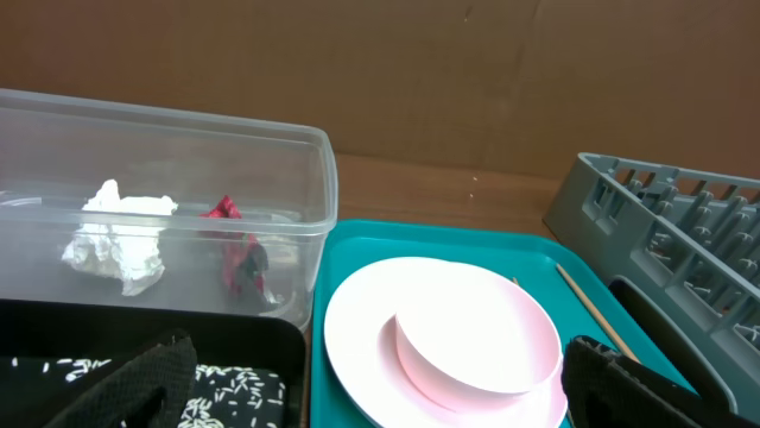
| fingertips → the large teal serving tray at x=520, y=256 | 391 mm |
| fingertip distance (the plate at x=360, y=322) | 214 mm |
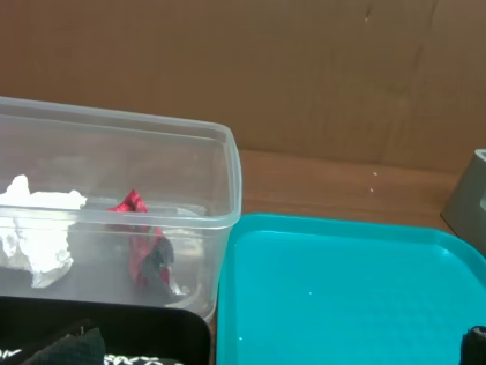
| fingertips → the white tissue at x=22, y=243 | 220 mm |
